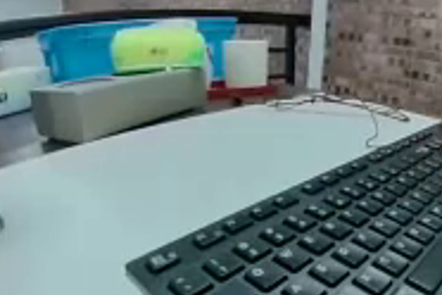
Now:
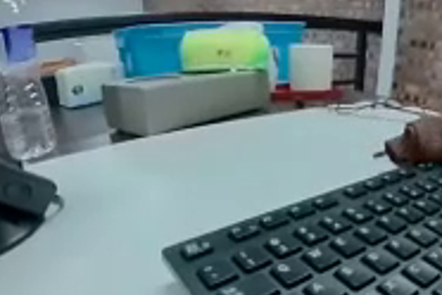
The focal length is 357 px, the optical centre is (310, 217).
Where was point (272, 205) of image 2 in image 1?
[231, 208]
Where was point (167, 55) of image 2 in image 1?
[97, 57]
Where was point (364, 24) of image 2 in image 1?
[293, 18]
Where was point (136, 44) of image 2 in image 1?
[63, 46]
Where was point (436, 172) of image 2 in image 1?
[386, 163]
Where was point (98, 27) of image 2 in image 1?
[19, 30]
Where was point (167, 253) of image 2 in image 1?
[131, 267]
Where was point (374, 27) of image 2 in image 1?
[302, 20]
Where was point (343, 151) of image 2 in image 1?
[290, 147]
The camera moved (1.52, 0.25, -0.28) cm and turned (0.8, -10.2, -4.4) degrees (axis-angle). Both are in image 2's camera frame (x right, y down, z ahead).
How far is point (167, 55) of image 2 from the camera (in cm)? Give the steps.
In image 1: (97, 57)
Lens distortion: too large to triangulate
Depth ≈ 69.2 cm
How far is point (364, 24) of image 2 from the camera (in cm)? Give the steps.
In image 1: (293, 18)
Lens distortion: too large to triangulate
Depth ≈ 213.9 cm
